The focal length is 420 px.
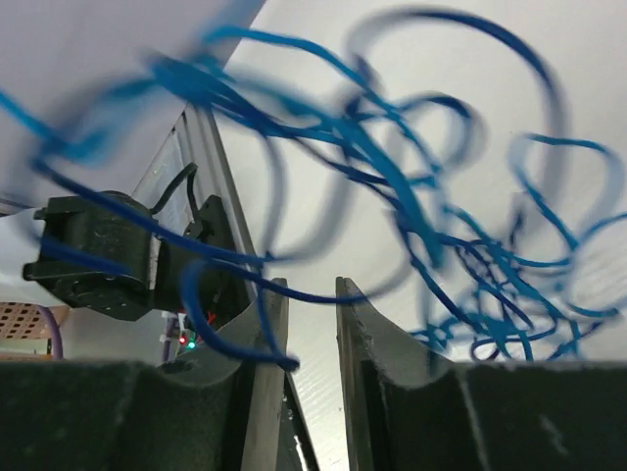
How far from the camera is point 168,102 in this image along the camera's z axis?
59.3cm

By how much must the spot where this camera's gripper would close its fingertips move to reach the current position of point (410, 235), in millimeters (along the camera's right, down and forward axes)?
(61, -18, 110)

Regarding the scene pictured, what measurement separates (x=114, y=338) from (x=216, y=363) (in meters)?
0.582

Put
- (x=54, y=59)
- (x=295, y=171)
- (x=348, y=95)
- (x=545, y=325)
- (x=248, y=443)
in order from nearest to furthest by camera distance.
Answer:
(x=248, y=443)
(x=545, y=325)
(x=348, y=95)
(x=295, y=171)
(x=54, y=59)

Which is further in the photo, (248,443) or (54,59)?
(54,59)

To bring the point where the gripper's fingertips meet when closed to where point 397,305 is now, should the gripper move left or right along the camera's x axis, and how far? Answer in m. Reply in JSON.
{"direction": "right", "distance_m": 0.052}

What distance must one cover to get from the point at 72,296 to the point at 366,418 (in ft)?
0.992

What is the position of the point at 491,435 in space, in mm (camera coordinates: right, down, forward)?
(13, 14, 30)

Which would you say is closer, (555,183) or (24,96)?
(555,183)

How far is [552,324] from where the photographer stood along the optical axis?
18.9cm

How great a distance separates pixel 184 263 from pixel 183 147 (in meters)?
0.260

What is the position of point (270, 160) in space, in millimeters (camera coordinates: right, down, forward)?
(-40, -70, 399)

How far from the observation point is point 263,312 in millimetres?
106

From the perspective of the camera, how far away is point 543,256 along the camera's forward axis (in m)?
0.200

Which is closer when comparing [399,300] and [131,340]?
[399,300]

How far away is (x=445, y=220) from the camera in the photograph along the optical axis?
0.799 ft

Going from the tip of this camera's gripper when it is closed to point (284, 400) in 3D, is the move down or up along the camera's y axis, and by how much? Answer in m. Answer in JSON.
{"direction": "down", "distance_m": 0.102}

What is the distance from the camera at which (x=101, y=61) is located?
0.525 m

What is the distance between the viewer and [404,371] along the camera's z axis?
2.74 inches

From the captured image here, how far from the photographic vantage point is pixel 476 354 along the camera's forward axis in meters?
0.212

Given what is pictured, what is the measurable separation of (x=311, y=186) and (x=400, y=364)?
0.917 ft

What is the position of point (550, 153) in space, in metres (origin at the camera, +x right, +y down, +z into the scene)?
(0.118, -0.041, 0.209)

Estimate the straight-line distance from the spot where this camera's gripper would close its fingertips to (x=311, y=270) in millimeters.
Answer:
171

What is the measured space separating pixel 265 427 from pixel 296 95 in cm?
35.3

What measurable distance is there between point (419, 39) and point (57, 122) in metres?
0.493

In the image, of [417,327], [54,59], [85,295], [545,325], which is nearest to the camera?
[545,325]

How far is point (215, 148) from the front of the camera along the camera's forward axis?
1.631 feet
